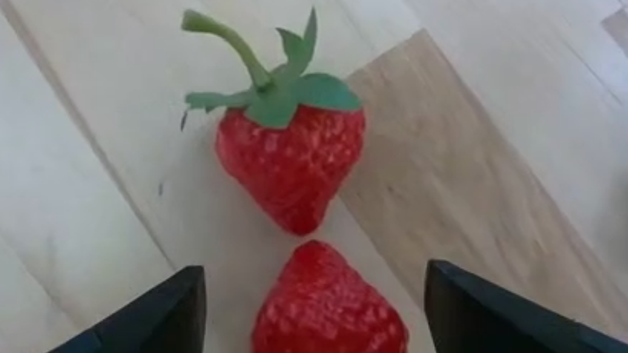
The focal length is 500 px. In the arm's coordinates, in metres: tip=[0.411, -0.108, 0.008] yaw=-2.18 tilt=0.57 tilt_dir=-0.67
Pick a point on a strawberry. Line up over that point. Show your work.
Strawberry: at (327, 320)
Where the gripper would land: (313, 285)
Offset right in the image ~ 0.001 m
Offset up in the image ~ -0.008 m
Image right, in the arm's axes = (cos(yaw), sin(yaw)) = (cos(-2.18), sin(-2.18)) = (-0.572, -0.820)
Image up, in the arm's axes = (-sin(yaw), cos(yaw)) = (0.820, -0.572)
Move = offset right * image right + offset up * image up = 0.001 * (-0.572, -0.820) + (-0.008) * (0.820, -0.572) = (-0.007, 0.004) m
New position = tip + move = (0.411, -0.108) + (-0.007, 0.004) = (0.404, -0.104) m
Length of the move = sqrt((-0.007)**2 + 0.004**2) = 0.008 m
Already lined up (within 0.02 m)? 0.008 < 0.02, so yes
